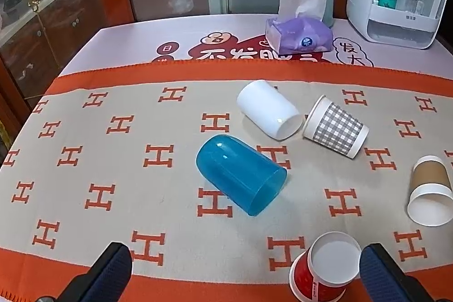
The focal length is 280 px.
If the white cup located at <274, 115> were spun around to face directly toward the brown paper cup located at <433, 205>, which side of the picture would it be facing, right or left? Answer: Right.
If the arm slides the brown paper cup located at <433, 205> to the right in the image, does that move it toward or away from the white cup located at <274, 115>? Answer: Away from.
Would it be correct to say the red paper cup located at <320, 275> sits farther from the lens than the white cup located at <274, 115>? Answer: No.
